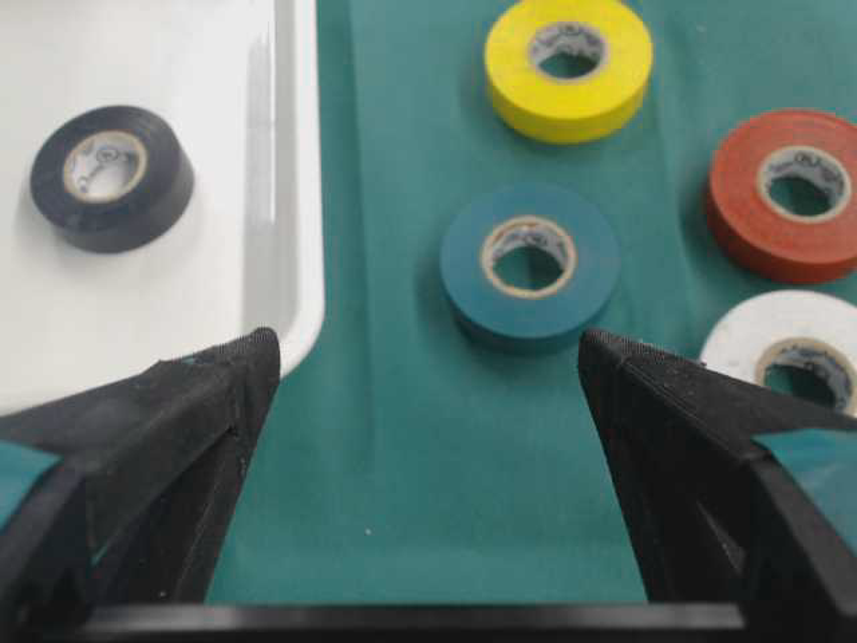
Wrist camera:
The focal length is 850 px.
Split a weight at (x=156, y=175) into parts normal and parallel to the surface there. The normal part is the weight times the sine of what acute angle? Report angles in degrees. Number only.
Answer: 75
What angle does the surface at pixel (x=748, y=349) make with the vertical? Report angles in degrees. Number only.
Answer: 89
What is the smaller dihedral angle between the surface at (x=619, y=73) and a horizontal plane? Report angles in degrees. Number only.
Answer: 1
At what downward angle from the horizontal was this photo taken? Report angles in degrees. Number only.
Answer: 65
